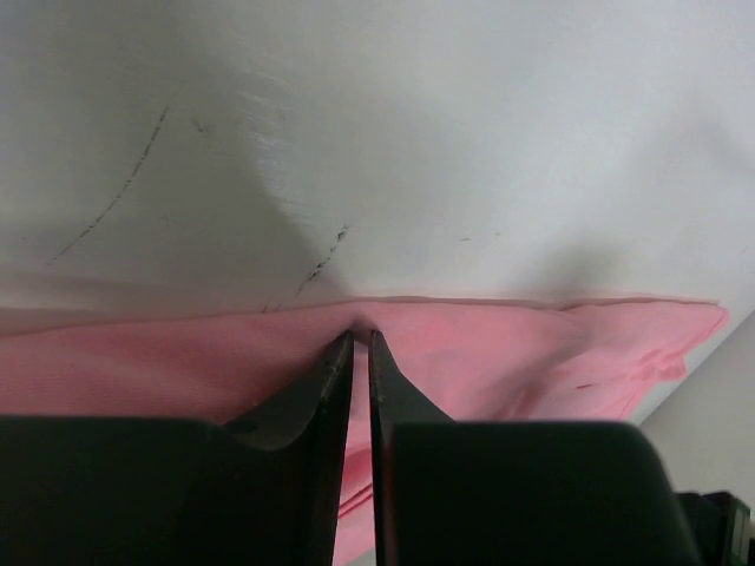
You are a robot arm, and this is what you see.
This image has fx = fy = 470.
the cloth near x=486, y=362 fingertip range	10 centimeters
